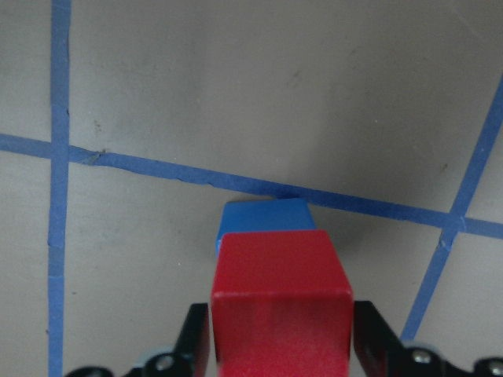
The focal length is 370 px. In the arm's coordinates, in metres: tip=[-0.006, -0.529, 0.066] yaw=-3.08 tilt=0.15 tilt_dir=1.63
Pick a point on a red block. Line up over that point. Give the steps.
Red block: at (281, 294)
Going straight down, the gripper lands at: (280, 320)
Error right in the picture ≈ -0.001 m
Error up in the picture ≈ 0.030 m
Picture right, in the arm's axes = (cos(yaw), sin(yaw)) = (cos(-3.08), sin(-3.08)) = (-0.998, -0.062)
Picture up, in the arm's axes = (-sin(yaw), cos(yaw)) = (0.062, -0.998)
Move = error right × picture right + error up × picture up = -0.001 × (-0.998, -0.062) + 0.030 × (0.062, -0.998) = (0.003, -0.030) m
Target = tip + move = (-0.006, -0.529) + (0.003, -0.030) = (-0.003, -0.559) m
Distance to move = √(0.003² + (-0.030)²) = 0.030 m
Lined up before moving (within 0.02 m)? 0.030 ≥ 0.02, so no
